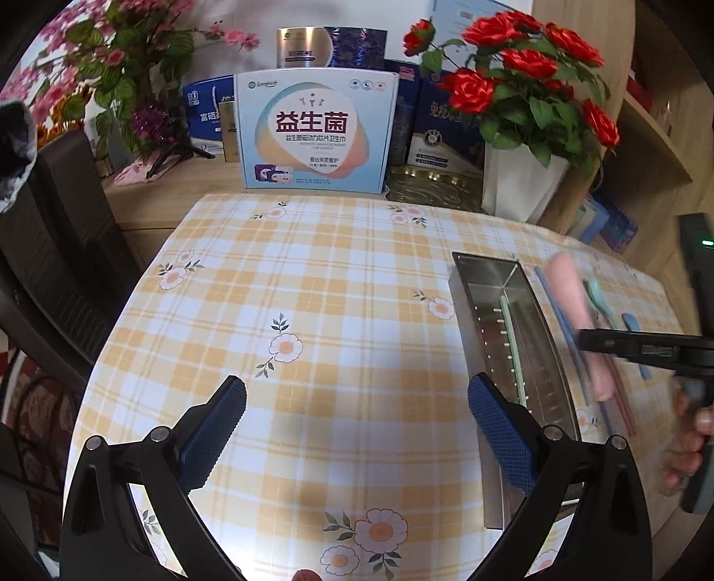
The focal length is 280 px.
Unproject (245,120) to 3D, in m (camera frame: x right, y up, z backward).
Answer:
(-0.191, 0.308, -0.381)

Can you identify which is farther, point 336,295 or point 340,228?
point 340,228

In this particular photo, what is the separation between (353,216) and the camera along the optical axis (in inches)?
15.55

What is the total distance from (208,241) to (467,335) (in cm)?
34.1

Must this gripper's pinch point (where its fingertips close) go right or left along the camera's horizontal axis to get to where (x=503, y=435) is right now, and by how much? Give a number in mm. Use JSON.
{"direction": "right", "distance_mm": 48}

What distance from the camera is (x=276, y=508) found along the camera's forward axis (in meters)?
0.15

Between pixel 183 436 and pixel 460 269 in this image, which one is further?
pixel 460 269

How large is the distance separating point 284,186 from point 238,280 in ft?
0.91

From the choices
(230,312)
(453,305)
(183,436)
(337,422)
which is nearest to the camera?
(183,436)

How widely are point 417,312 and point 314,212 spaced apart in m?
0.22

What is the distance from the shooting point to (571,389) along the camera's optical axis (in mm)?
231

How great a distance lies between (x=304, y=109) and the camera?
1.227 feet

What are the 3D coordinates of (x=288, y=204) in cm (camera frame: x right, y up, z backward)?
(-10.3, 14.4, -40.3)

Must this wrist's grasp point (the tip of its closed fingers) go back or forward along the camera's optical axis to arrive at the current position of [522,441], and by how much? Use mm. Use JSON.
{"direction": "back", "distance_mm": 70}

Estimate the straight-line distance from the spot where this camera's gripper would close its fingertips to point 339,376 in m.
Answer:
0.11

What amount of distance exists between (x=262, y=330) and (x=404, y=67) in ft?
1.91

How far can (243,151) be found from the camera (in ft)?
1.41

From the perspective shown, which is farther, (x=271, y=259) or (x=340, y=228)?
(x=340, y=228)

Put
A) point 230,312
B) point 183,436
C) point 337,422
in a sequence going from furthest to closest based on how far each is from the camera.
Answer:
1. point 230,312
2. point 337,422
3. point 183,436

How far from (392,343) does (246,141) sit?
1.413ft

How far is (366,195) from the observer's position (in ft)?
1.62

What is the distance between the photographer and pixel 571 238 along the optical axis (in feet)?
1.41

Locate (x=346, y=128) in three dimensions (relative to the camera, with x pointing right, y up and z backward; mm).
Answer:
(-15, 285, -402)

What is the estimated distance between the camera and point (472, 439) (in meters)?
0.20

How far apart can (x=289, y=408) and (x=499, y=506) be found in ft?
0.60

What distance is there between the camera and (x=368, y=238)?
361 millimetres

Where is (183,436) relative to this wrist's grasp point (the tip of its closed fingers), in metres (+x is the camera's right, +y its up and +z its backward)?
(-0.051, -0.007, 0.069)
